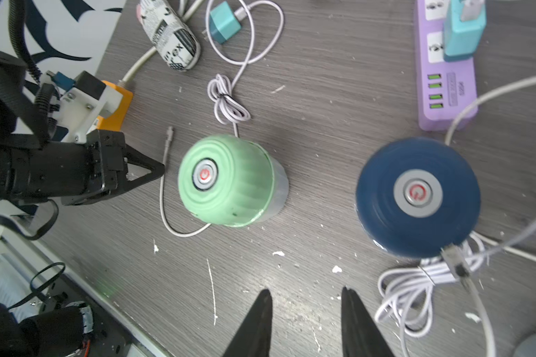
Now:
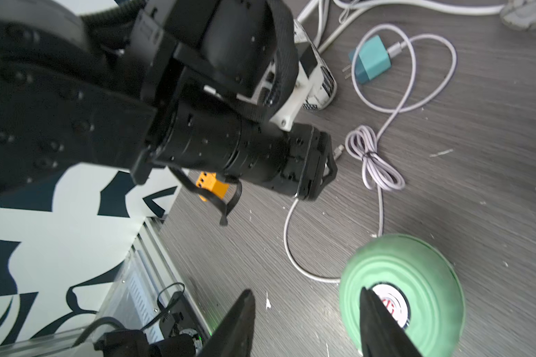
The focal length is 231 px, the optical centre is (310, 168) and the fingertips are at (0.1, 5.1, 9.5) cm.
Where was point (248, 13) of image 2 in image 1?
out of view
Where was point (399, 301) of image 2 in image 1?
[212, 167]
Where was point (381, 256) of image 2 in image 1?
[204, 141]
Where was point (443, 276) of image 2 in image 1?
[252, 154]
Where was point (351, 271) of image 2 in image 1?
[184, 160]
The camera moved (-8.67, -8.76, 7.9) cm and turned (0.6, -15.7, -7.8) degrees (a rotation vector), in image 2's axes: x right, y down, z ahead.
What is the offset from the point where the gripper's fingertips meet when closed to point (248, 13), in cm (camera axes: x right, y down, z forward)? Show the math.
Same point in image 1: out of view, so can't triangulate
Depth: about 12.3 cm
Right of the camera: about -3.3 cm
Down from the camera: about -7.7 cm
Offset = (right, down, depth) - fingertips = (-3.3, -7.7, 12.3) - (0.1, 5.1, 9.5) = (-3.4, -12.8, 2.8) cm
Between the fingers? no
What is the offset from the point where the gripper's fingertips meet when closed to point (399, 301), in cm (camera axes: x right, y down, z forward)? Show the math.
Same point in image 1: (212, 167)
Lens distortion: small
With the camera's turn undone = (212, 167) rotated by (-0.6, 15.7, 7.8) degrees = (281, 161)
Disparity in y = 161 - 301 = -140 px
Pixels from centre = 161 - 168 = -7 px
Depth = (focal length * move down - pixels from centre * move ahead) / disparity = (231 * (-8.76) - (-7) * 7.9) / (-140) = (-2023.56 - (-55.3)) / (-140) = -1968.26 / (-140) = 14.1 cm
Right of the camera: about 5.4 cm
Down from the camera: about 7.6 cm
Offset = (right, down, depth) - fingertips = (5.4, 7.6, 14.1) - (0.1, 5.1, 9.5) = (5.3, 2.5, 4.6) cm
Between the fingers? no
